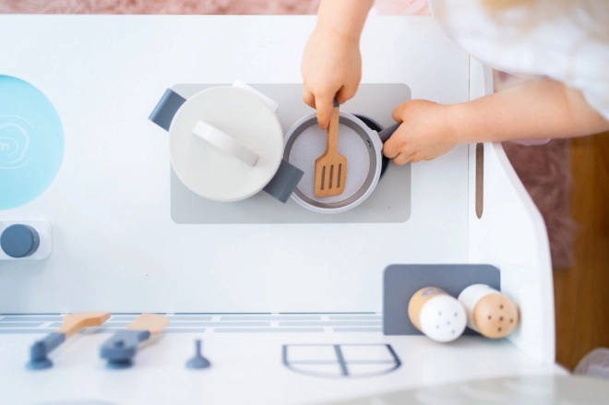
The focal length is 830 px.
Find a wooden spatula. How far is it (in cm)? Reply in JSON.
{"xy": [331, 161], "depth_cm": 90.8}
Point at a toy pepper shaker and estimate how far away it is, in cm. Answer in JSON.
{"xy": [489, 311], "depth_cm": 77.1}
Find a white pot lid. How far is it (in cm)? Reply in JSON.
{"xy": [225, 143], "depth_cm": 81.9}
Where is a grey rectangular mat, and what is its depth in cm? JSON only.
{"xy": [292, 212], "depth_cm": 92.7}
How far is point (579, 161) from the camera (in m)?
1.199
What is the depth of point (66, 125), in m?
0.935
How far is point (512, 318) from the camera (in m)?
0.775
